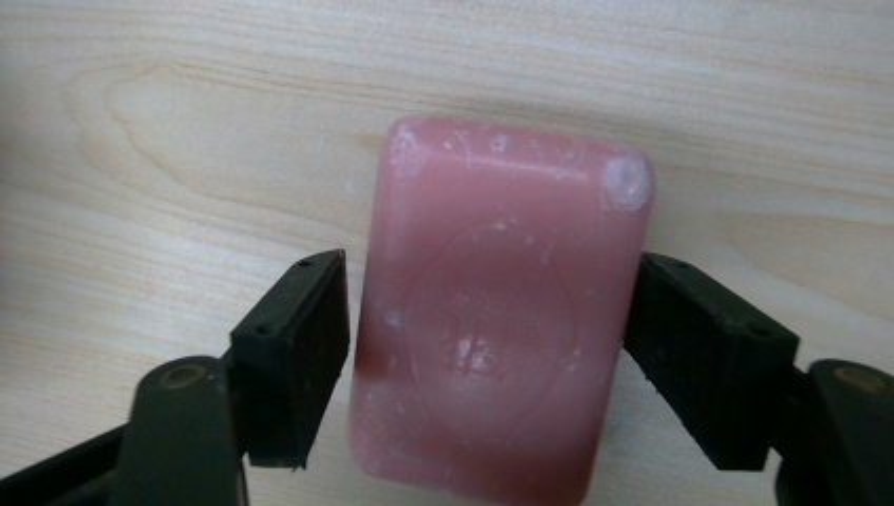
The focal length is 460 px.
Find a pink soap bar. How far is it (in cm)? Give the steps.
Pixel: (511, 207)
Edges: (363, 294), (622, 331)
Apparent size = √((622 - 363)² + (331 - 294)²) = 262 px
Actual size ≈ 4.4 cm
Distance from the camera = focal length · actual size / apparent size = 460 · 4.4 / 262 = 7.7 cm
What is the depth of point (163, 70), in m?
0.118
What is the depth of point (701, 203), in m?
0.107
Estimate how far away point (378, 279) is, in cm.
7.8
